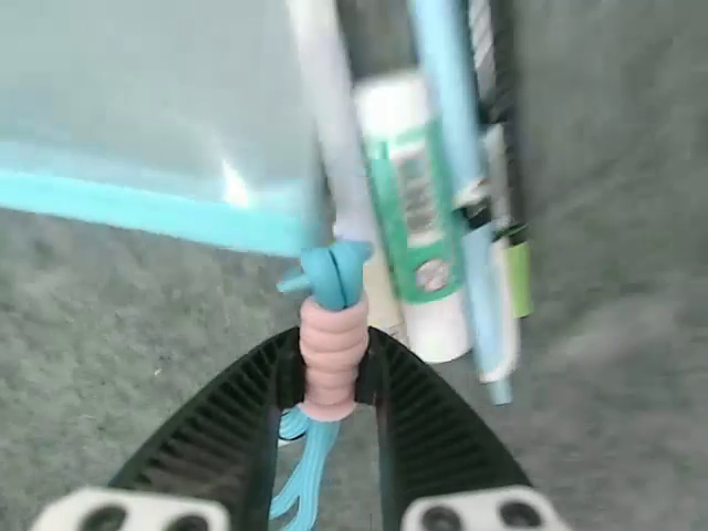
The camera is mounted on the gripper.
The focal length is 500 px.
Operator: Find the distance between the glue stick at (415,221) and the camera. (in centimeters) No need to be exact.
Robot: approximately 14 cm
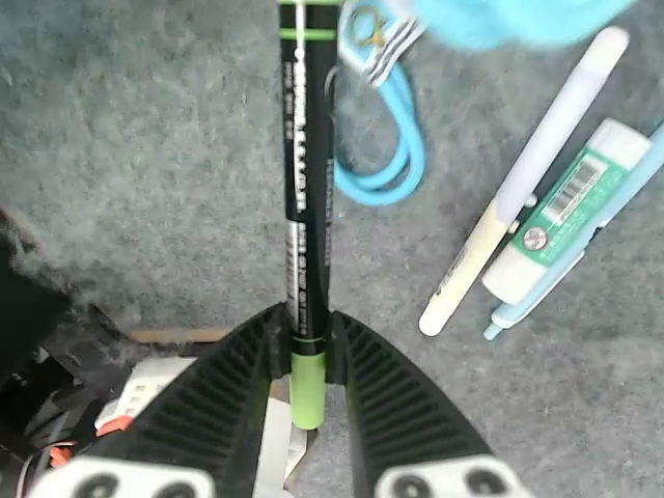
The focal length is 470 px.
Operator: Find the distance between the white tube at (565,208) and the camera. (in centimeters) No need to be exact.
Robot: approximately 19 cm
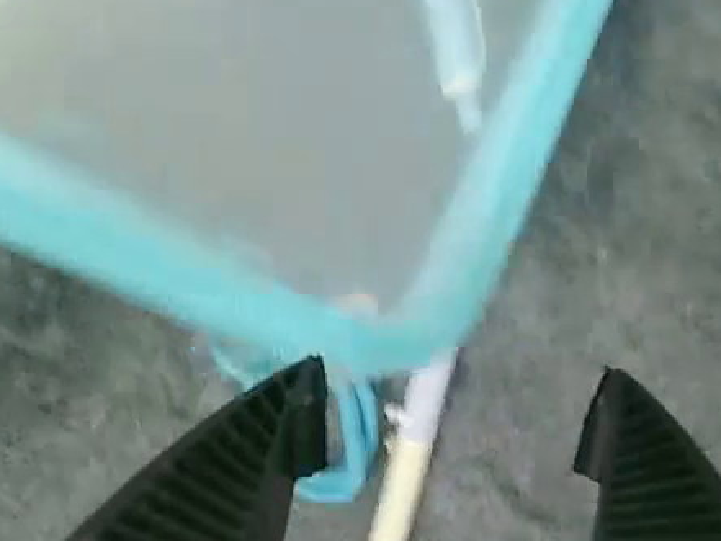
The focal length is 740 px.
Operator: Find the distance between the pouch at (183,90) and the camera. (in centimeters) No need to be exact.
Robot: approximately 22 cm
